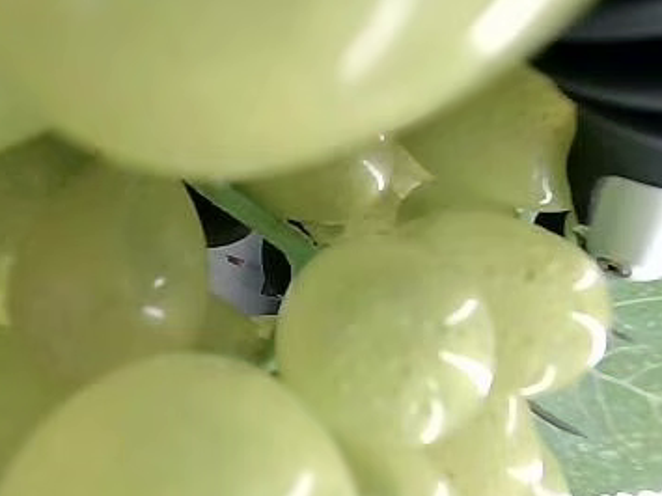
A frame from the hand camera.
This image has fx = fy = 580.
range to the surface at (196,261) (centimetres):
7
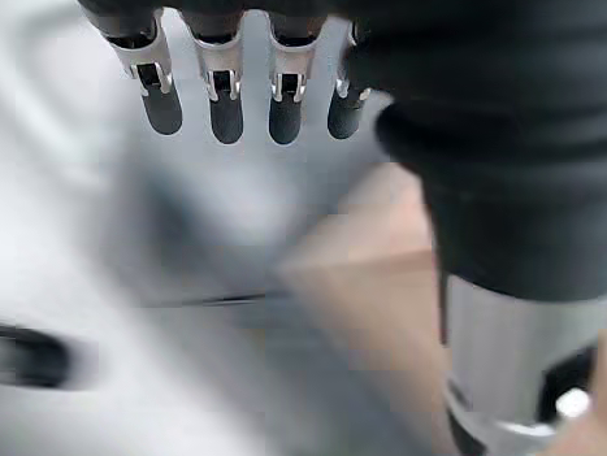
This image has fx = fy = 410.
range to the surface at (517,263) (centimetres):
8
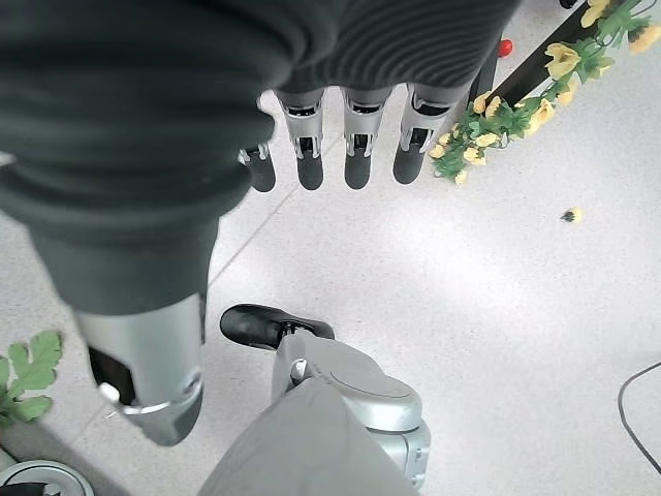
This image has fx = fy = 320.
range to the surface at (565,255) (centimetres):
68
